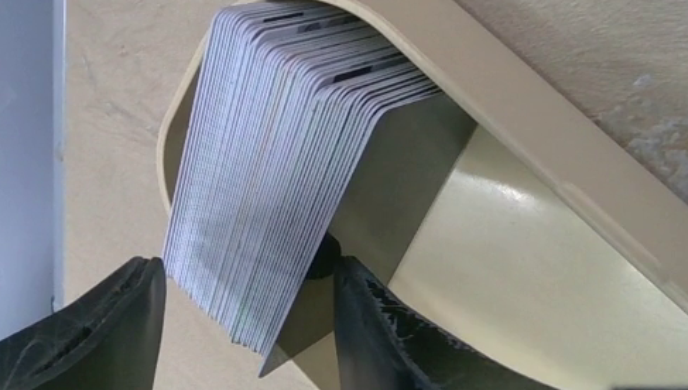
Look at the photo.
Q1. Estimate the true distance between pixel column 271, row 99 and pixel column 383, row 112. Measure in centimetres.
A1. approx. 2.4 cm

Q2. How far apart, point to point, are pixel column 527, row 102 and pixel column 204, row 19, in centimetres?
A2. approx. 11.6 cm

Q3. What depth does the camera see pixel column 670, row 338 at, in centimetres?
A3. approx. 16.5 cm

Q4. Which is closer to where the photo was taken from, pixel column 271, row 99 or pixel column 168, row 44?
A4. pixel column 271, row 99

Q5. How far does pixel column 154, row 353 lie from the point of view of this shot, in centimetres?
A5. approx. 13.4 cm

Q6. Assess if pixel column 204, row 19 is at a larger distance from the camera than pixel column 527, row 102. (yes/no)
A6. yes

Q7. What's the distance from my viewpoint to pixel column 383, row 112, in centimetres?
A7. approx. 11.4 cm

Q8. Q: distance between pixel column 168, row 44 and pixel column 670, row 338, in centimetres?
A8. approx. 17.9 cm

